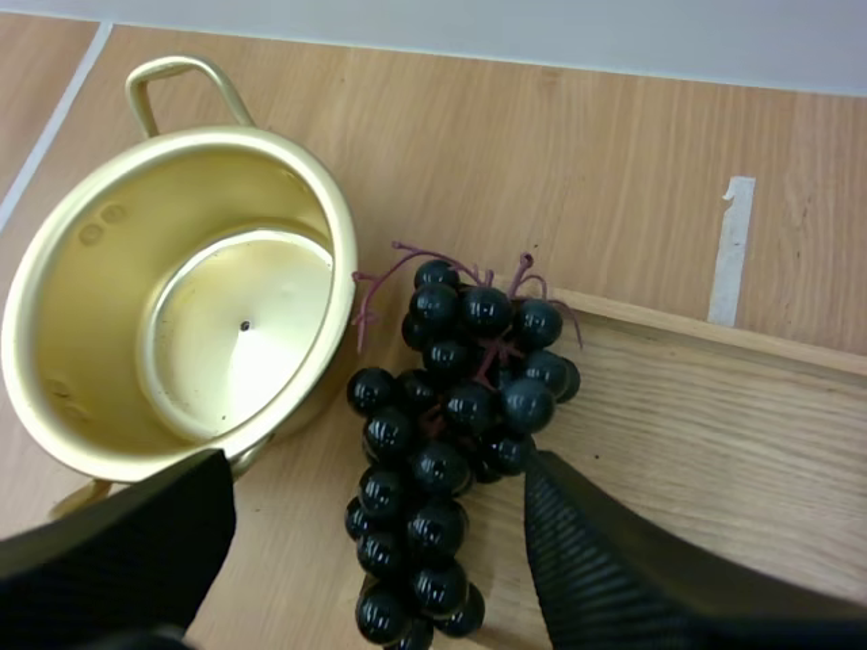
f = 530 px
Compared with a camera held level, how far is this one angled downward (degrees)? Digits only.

69

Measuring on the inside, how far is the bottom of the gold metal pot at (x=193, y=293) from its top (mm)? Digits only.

71

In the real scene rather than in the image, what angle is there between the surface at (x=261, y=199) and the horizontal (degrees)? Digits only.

83

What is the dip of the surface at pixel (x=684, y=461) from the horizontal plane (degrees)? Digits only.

1

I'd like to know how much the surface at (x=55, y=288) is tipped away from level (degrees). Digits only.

83

